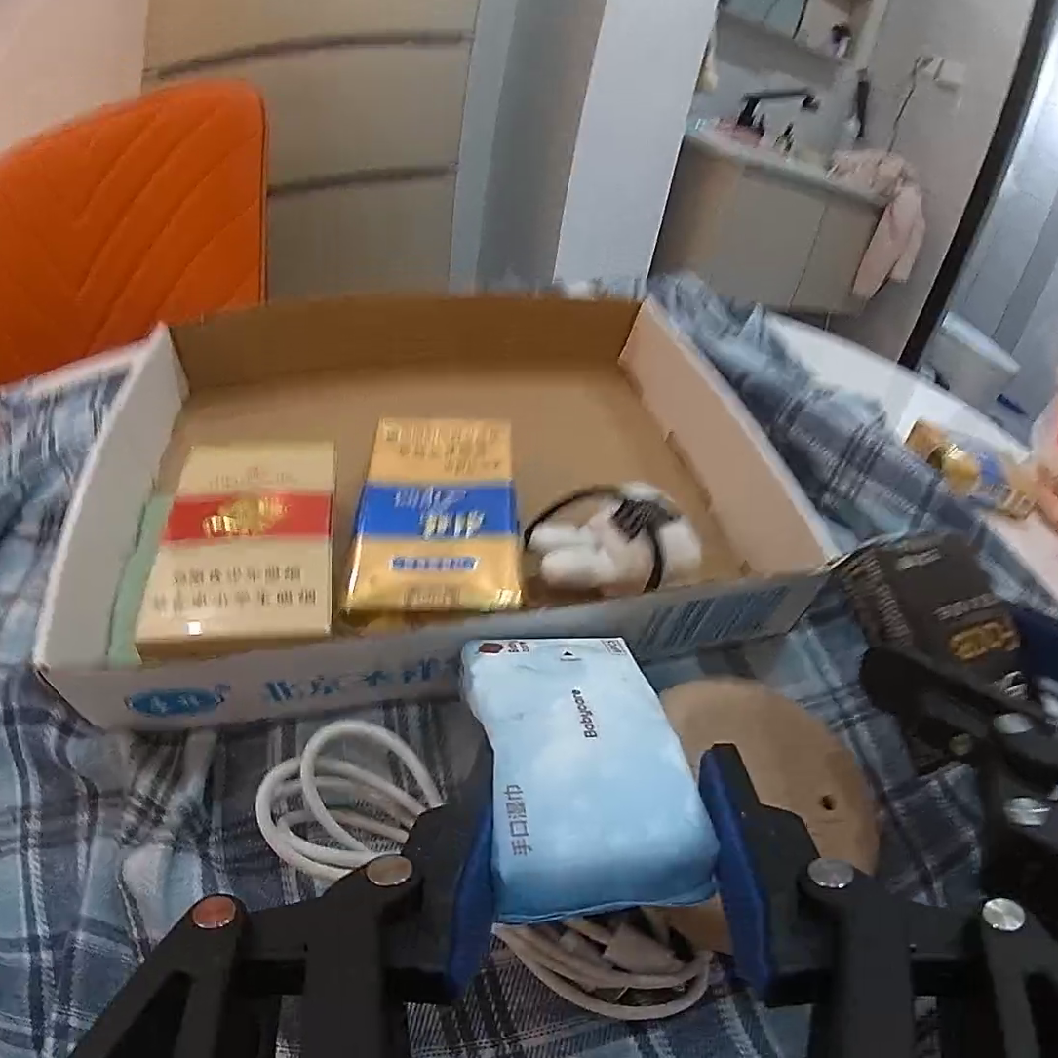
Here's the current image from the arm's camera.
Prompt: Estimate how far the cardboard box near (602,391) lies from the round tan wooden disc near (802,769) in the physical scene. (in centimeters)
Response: 20.4

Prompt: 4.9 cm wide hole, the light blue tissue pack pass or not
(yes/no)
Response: yes

